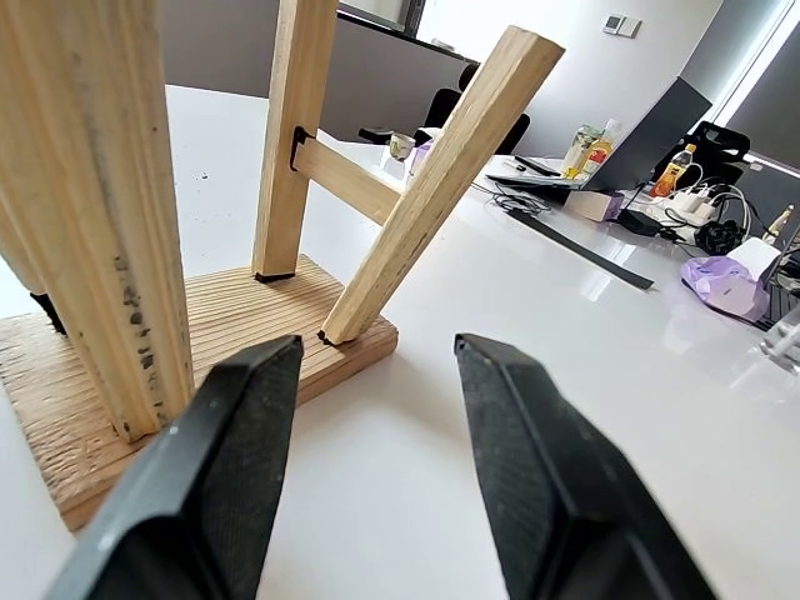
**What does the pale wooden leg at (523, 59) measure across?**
Roughly 23 millimetres

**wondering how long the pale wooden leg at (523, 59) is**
Roughly 184 millimetres

